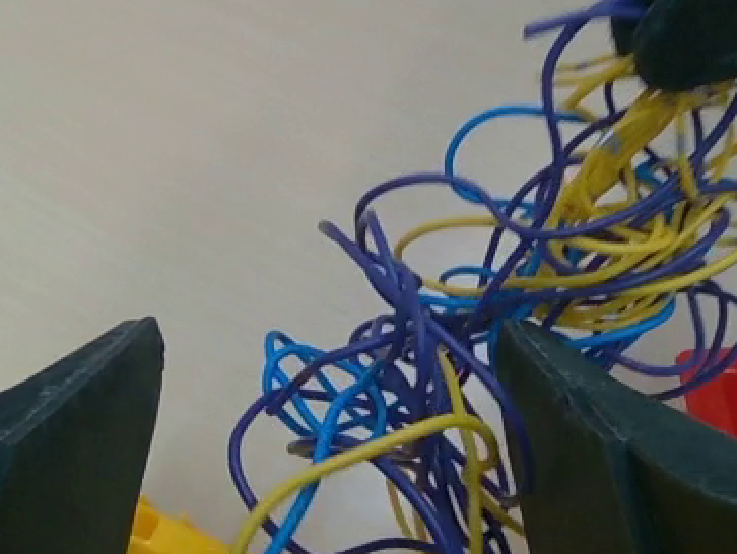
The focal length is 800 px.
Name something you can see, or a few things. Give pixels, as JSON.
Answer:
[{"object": "cables", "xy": [476, 337]}]

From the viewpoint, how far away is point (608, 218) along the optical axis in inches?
5.41

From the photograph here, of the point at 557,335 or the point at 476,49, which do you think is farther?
the point at 476,49

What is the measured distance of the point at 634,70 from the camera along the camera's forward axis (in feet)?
0.414

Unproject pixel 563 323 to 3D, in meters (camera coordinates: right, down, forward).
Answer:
(0.035, 0.008, 0.144)

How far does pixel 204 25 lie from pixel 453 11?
0.437 ft

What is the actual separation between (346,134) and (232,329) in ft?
0.370

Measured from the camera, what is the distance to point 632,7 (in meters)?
0.118

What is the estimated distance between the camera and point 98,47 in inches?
15.99

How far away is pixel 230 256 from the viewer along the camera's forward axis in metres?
0.348

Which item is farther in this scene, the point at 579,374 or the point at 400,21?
the point at 400,21

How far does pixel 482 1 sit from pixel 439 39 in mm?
38

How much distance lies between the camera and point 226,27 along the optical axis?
413 millimetres

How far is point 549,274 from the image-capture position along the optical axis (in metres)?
0.144

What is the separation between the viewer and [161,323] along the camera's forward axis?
33.3 cm

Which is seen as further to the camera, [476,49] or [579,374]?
[476,49]

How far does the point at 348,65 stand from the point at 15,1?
0.616 ft

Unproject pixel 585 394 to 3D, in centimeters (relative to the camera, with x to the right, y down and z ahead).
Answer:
(2.8, 1.5, 10.3)
